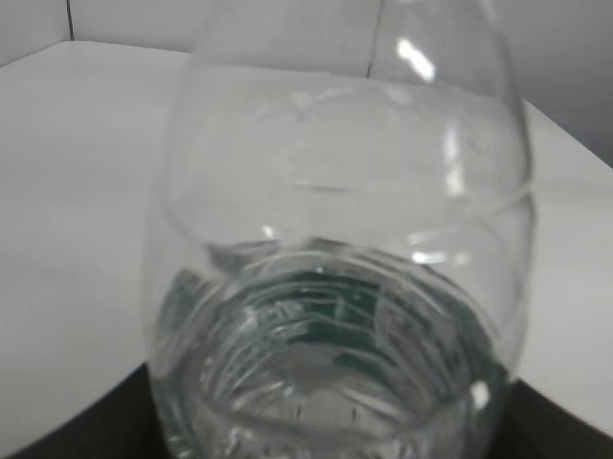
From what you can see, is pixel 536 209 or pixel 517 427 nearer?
pixel 517 427

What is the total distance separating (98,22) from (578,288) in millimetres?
662

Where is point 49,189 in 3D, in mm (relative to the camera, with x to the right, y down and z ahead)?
(-168, -16, 310)

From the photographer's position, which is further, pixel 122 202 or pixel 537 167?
pixel 537 167

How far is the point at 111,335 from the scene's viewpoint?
8.12 inches

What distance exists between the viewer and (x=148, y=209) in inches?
11.92

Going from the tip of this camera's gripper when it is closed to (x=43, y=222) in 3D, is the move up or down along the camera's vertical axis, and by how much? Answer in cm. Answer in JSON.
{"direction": "up", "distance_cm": 3.0}

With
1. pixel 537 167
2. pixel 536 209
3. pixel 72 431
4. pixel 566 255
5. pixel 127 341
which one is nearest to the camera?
pixel 72 431

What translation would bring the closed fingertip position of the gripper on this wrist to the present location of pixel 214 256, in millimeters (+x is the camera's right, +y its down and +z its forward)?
(-55, -11, 146)

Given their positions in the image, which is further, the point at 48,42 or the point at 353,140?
the point at 48,42

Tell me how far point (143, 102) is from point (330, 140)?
0.195 metres

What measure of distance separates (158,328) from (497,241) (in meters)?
0.223

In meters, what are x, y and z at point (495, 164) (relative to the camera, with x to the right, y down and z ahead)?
(0.171, -0.045, 0.430)

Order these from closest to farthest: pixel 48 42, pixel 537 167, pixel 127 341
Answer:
pixel 127 341 < pixel 537 167 < pixel 48 42

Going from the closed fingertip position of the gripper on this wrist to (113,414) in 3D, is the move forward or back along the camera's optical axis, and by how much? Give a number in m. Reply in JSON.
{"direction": "back", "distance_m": 0.043}

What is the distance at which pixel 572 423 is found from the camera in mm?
75

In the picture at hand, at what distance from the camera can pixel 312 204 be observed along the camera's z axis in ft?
1.108

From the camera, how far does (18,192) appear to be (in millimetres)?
302

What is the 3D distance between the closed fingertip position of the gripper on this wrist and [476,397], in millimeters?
44

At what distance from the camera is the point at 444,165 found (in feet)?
1.372

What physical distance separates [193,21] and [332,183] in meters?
0.407

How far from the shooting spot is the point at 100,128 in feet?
1.337

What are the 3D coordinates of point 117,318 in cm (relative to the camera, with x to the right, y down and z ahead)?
(-8.6, 4.8, 21.5)

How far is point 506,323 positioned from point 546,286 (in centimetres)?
4.2

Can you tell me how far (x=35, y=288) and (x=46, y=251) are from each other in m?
0.032

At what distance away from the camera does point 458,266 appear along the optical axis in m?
0.288

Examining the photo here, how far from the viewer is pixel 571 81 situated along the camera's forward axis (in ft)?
2.076
